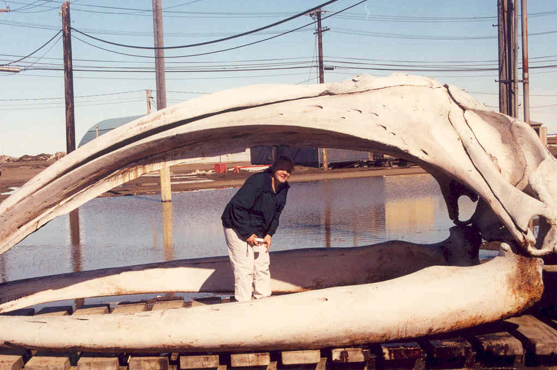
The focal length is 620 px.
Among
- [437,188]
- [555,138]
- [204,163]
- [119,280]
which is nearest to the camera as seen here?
[119,280]

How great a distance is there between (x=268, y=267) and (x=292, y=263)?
2.05 ft

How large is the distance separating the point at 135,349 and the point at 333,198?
13.9 m

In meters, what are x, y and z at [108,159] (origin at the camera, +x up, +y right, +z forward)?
(0.18, -1.21, 4.45)

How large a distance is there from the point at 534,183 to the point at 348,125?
1434 millimetres

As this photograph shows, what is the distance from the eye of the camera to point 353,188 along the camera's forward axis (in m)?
21.0

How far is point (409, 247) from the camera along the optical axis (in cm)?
562

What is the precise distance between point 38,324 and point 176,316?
3.07ft

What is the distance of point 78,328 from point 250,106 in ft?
6.20

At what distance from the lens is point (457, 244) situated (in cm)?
552

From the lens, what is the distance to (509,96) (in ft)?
28.9

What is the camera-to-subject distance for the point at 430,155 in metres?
4.43

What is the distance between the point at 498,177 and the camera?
4477mm

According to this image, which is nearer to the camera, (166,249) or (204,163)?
(166,249)

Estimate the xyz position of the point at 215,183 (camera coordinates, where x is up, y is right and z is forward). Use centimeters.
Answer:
(4, -262, 2598)

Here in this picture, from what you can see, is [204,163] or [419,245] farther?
[204,163]

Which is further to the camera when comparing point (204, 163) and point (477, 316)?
point (204, 163)

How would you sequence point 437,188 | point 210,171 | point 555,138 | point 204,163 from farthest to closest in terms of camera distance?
point 555,138, point 204,163, point 210,171, point 437,188

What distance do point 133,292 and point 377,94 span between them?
2770 mm

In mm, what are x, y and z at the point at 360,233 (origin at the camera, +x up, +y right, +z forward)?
(-840, 1432, 10875)

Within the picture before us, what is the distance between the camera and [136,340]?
396 centimetres

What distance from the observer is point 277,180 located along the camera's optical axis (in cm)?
508

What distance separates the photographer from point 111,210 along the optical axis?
17.3m
